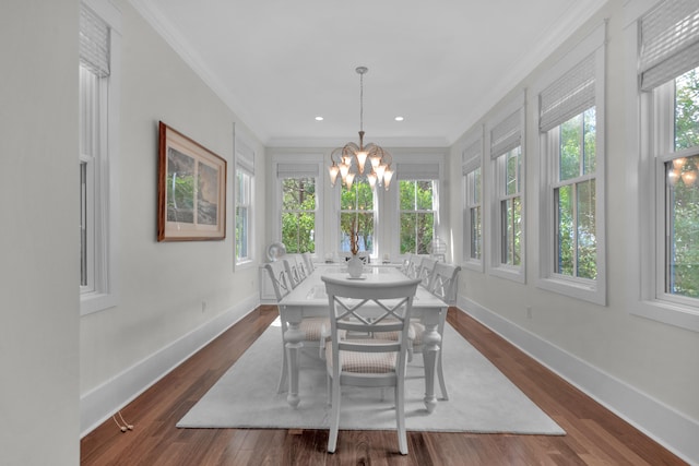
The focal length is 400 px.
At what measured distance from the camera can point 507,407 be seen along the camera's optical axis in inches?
101

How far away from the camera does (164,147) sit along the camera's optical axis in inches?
124

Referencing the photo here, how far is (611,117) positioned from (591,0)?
869 mm

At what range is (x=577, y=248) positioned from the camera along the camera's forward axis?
3.28 meters

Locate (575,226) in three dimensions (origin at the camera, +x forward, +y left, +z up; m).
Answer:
(3.31, -1.87, 0.05)

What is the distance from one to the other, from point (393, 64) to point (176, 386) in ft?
11.2

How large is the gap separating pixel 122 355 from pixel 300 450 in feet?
4.67

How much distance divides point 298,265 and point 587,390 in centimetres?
292

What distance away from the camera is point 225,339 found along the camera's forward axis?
13.9 feet

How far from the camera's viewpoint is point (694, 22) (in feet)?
6.59

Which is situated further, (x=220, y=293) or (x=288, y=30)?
(x=220, y=293)

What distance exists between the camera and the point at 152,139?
10.1 ft

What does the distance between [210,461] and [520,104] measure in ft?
13.1

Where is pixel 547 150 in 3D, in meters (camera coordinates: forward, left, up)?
(3.60, -1.79, 0.75)

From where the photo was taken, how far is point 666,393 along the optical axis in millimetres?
2160

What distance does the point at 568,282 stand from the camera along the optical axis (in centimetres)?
334

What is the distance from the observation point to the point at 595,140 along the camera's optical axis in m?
2.87

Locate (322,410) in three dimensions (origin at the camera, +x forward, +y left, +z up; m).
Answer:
(2.50, 0.17, -1.12)

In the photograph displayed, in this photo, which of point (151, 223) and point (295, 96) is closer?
point (151, 223)

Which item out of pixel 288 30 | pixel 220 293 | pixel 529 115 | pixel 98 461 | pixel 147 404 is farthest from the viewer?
pixel 220 293

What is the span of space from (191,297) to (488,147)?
3863mm

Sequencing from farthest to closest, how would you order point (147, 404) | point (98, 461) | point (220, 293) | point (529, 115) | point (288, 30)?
point (220, 293), point (529, 115), point (288, 30), point (147, 404), point (98, 461)

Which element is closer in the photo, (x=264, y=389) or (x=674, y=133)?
(x=674, y=133)
